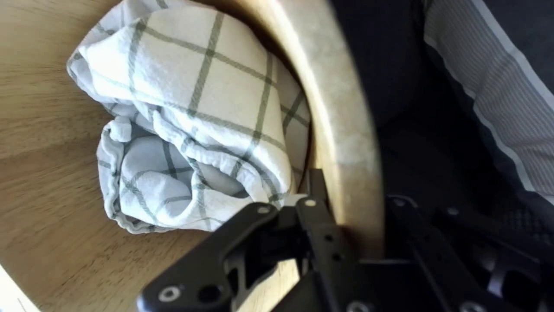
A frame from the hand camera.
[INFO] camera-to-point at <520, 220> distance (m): 0.481
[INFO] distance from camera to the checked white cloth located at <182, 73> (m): 0.162
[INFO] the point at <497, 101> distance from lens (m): 0.462
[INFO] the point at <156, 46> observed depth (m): 0.161
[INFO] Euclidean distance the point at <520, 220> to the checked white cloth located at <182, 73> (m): 0.541
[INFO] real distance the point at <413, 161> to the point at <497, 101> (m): 0.143
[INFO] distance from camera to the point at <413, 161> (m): 0.509
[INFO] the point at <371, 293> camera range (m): 0.074
